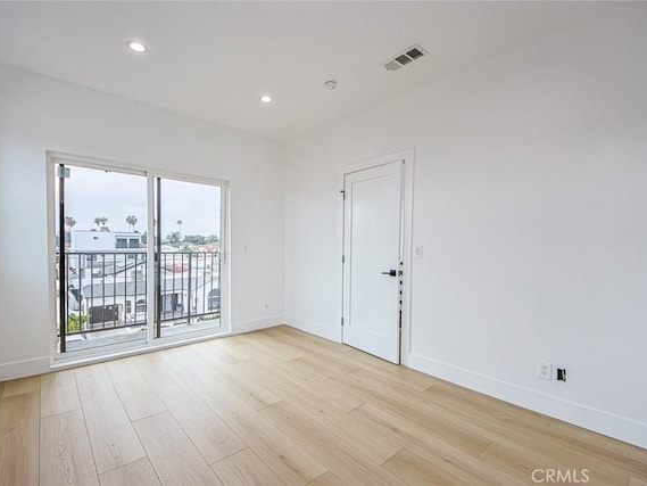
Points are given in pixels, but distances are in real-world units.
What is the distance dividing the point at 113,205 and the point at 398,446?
350 centimetres

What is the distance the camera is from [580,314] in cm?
214

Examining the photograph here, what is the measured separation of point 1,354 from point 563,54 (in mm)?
5128

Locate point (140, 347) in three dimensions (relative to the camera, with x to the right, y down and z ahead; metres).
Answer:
(-2.07, 1.18, 3.31)

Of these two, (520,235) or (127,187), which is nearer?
(520,235)

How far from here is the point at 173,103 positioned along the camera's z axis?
328 centimetres

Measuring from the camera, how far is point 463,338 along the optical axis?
106 inches

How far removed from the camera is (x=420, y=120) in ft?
9.85

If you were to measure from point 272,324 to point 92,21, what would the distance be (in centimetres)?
380

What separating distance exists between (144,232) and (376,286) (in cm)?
272

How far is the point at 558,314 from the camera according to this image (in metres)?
2.23

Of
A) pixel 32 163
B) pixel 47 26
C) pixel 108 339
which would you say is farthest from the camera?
pixel 108 339

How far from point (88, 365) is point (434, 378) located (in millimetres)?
3406

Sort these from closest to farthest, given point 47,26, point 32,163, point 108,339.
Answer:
point 47,26 → point 32,163 → point 108,339

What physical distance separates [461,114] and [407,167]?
648mm

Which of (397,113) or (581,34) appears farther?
(397,113)

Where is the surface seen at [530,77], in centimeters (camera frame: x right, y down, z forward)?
(158, -126, 235)

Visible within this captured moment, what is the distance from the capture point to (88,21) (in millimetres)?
2061

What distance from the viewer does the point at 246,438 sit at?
1904 mm

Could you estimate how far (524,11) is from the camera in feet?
6.70

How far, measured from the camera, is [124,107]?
3156 millimetres

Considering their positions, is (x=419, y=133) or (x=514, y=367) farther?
(x=419, y=133)

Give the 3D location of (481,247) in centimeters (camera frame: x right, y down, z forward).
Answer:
(134, 4, 260)
